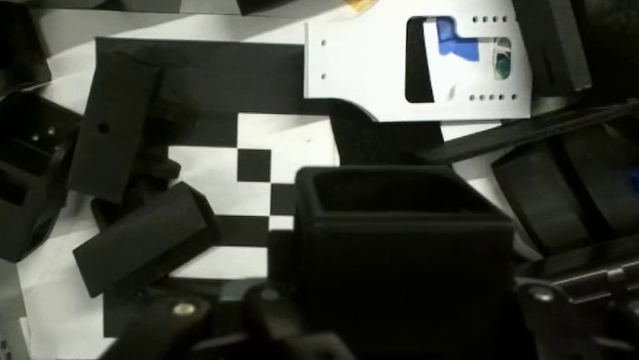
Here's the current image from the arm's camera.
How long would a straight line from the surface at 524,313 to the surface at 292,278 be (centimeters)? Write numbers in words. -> five centimetres
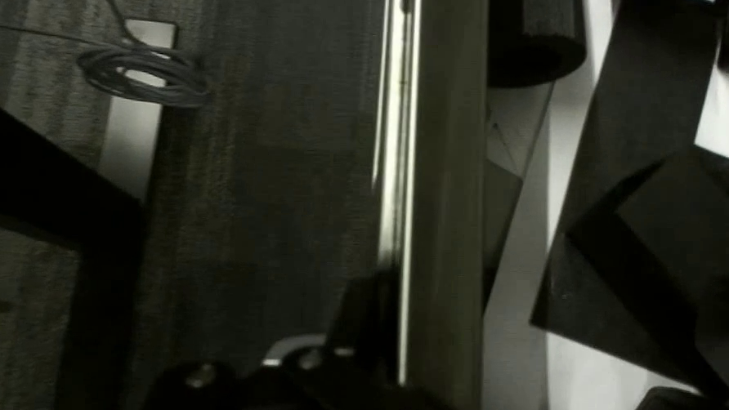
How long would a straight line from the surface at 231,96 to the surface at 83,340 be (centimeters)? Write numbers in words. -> thirty-eight centimetres
